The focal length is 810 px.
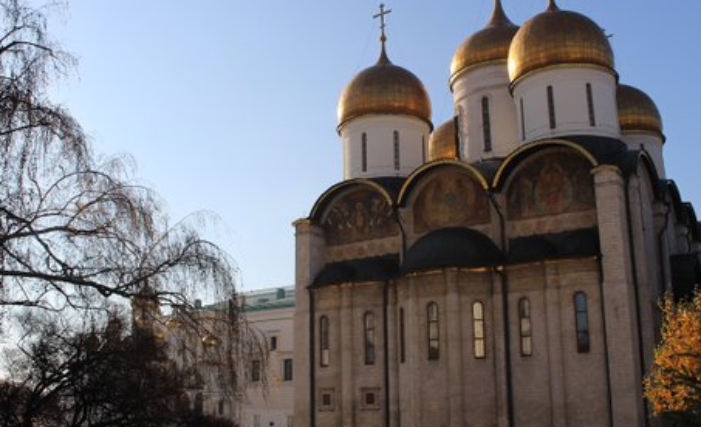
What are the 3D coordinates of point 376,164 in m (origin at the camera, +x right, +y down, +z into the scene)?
(0.91, -1.69, 28.24)

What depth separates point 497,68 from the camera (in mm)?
28663

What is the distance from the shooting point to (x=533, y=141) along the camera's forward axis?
2389cm

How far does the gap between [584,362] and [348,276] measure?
7.78 metres

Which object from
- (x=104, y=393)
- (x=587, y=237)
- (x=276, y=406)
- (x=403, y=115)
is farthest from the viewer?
(x=276, y=406)

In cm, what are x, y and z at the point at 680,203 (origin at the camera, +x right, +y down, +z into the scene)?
(1104, -34, 2743)

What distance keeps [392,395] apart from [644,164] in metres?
9.89

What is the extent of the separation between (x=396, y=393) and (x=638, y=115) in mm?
14660

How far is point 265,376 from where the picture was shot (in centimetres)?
1242

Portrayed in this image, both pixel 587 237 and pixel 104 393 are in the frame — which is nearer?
pixel 104 393

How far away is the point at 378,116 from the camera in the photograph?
93.7 feet

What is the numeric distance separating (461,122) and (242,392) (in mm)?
19204

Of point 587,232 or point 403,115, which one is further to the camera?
point 403,115

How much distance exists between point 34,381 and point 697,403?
939 centimetres

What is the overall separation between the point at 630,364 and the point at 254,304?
97.4 feet

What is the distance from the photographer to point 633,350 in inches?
804

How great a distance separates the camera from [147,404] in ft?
36.1

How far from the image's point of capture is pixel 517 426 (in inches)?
853

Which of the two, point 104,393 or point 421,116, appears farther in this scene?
point 421,116

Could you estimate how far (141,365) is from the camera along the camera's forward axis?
36.2 ft

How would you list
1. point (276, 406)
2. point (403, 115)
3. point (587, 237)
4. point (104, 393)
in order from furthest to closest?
1. point (276, 406)
2. point (403, 115)
3. point (587, 237)
4. point (104, 393)

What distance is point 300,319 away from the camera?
26.3 meters

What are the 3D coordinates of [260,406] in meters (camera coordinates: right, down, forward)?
(-4.51, 9.68, 40.62)
